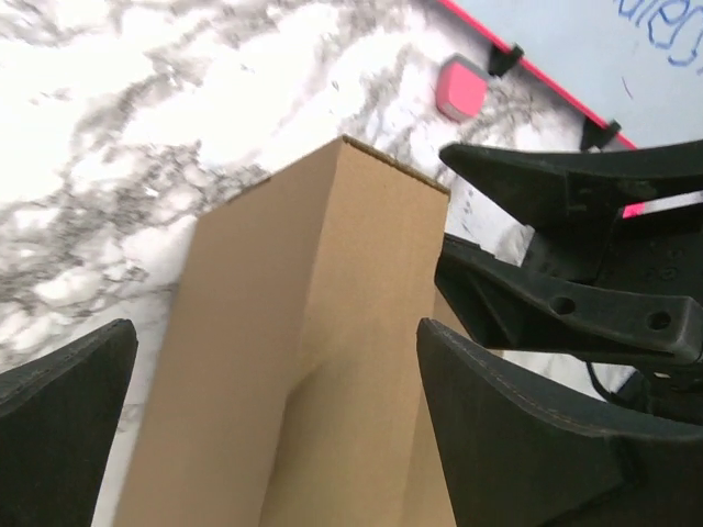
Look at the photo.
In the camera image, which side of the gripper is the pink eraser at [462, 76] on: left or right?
Right.
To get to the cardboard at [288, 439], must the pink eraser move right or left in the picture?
Left.
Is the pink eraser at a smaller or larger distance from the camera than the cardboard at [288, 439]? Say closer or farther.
Farther.
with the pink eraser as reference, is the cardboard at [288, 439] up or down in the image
Down.
